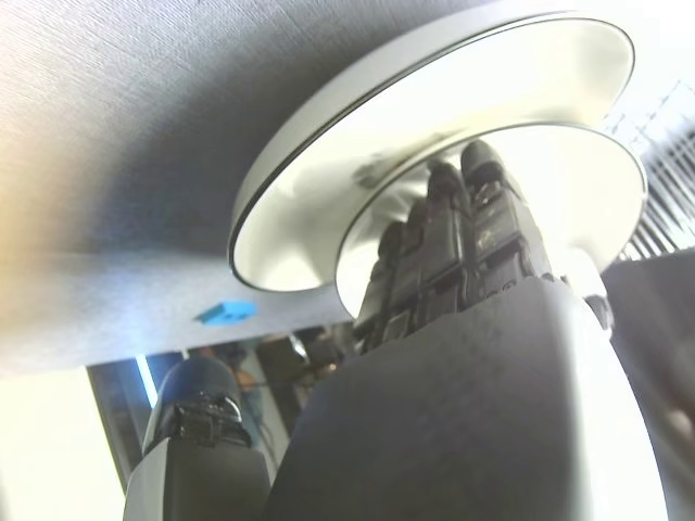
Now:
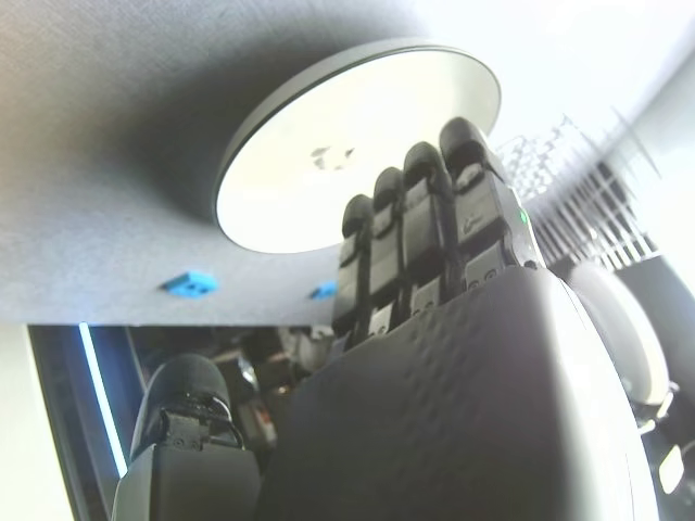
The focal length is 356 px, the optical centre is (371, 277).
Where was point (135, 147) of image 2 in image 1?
[121, 201]
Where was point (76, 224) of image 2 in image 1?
[77, 287]
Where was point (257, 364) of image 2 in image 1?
[307, 341]
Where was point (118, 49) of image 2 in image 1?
[50, 82]
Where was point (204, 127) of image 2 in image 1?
[211, 163]
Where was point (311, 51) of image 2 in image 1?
[353, 39]
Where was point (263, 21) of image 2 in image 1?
[274, 1]
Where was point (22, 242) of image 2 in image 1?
[18, 313]
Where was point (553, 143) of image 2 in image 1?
[655, 112]
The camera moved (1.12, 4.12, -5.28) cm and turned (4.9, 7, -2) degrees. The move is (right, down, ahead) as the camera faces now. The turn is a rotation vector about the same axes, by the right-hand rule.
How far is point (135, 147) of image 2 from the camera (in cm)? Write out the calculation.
Same point in image 1: (121, 201)
Lens distortion: small
Corrected for the turn = (121, 201) rotated by (-4.9, -7, 2) degrees = (57, 216)
Parallax in x = 57 - 135 = -78 px
Pixels from centre = 57 - 371 = -314 px
Depth = (focal length * move right - pixels from centre * move ahead) / parallax = (356 * 1.12 - (-314) * (-5.28)) / (-78) = (398.72 - 1657.92) / (-78) = -1259.2 / (-78) = 16.1 cm
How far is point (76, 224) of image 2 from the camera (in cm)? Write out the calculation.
Same point in image 1: (77, 287)
Lens distortion: small
Corrected for the turn = (77, 287) rotated by (-4.9, -7, 2) degrees = (-7, 308)
Parallax in y = 308 - 224 = 84 px
Pixels from centre = 308 - 277 = 31 px
Depth = (focal length * move down - pixels from centre * move ahead) / parallax = (356 * 4.12 - 31 * (-5.28)) / 84 = (1466.72 - (-163.68)) / 84 = 1630.4 / 84 = 19.4 cm
